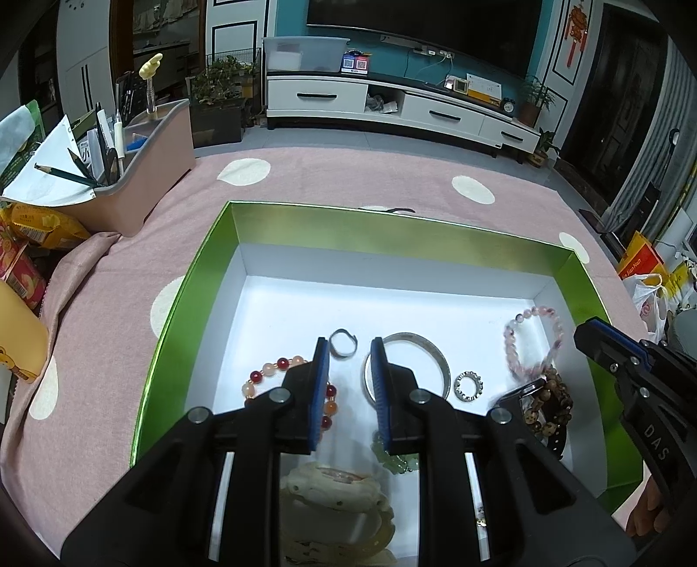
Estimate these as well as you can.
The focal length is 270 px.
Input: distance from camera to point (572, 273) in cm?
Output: 17.0 centimeters.
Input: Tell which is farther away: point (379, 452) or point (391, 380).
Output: Point (379, 452).
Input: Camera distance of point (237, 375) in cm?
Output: 15.2 centimeters.
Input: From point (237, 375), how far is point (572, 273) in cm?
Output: 27.0 centimeters.
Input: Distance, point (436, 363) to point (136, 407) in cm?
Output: 21.5 centimeters.
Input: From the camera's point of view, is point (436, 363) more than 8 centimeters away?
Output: Yes.
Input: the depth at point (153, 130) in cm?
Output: 22.3 centimeters.
